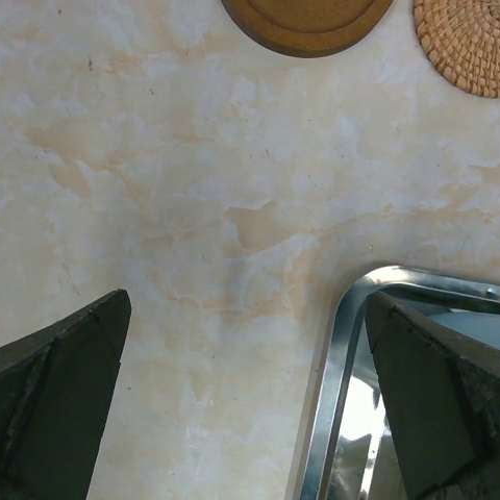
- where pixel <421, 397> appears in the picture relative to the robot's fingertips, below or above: below
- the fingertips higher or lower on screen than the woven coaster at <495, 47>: lower
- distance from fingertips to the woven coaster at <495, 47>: 22.3 cm
